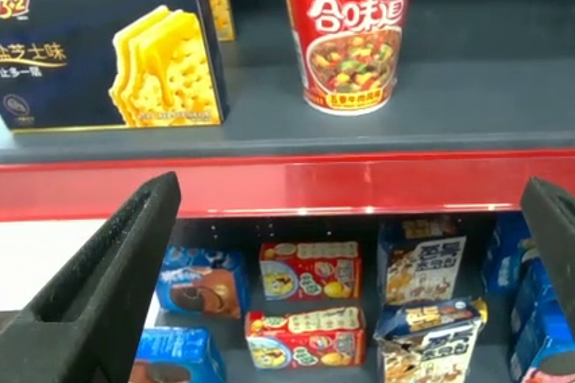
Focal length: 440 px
**Question:** In the real world, how long is the cracker box at pixel 308,339? (in millimeters)
**Answer:** Lengthwise, the cracker box at pixel 308,339 comes in at around 148 millimeters.

**Question:** I need the actual distance from the cracker box at pixel 308,339 to the noodle cup at pixel 347,0, not the on-screen one. (in millimeters)
**Answer:** Measured point to point, the cracker box at pixel 308,339 and the noodle cup at pixel 347,0 are 416 millimeters apart.

